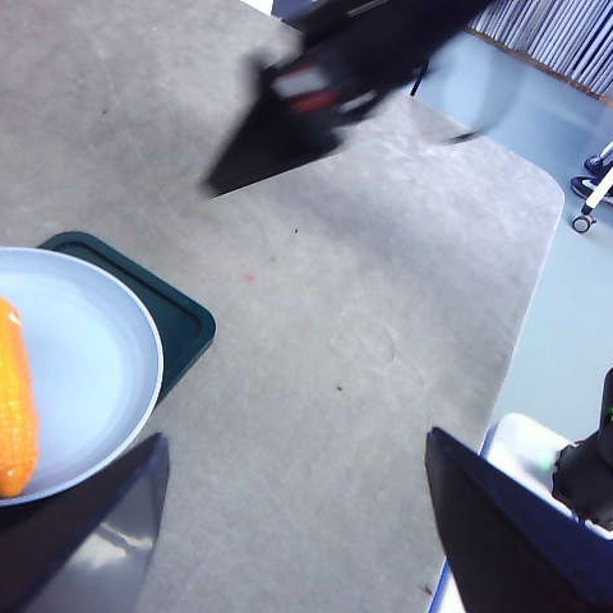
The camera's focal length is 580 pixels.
(1) Must the jaws be moved left so they line up with the plate at (97, 332)?
Solution: Yep
(2) How far is it, along the gripper's heading, from the fingertips to the plate at (97, 332)? Give it in inches.
Solution: About 12.5 inches along the axis.
